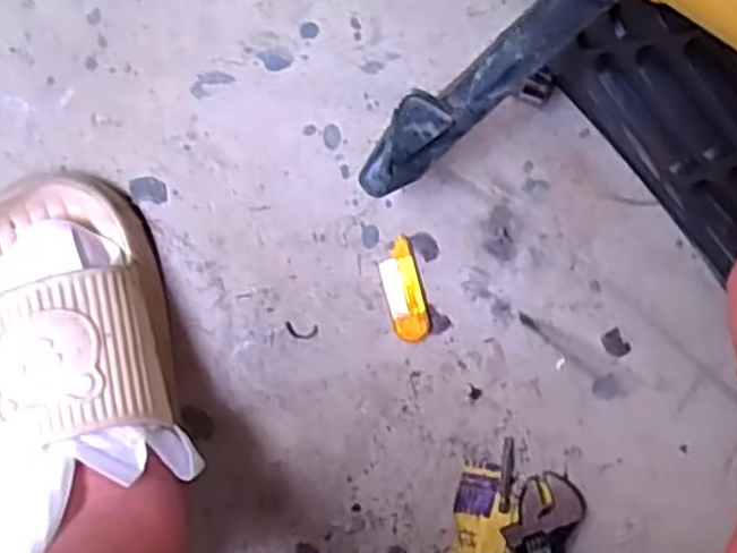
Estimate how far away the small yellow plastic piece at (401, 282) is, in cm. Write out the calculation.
Edges: (396, 236), (422, 340)
True size ~ 6.9 cm
Apparent size = sqrt((422 - 396)**2 + (340 - 236)**2) = 107 px
Focal length ~ 820 px
Depth = focal length * true size / apparent size = 820 * 6.9 / 107 = 52.9 cm
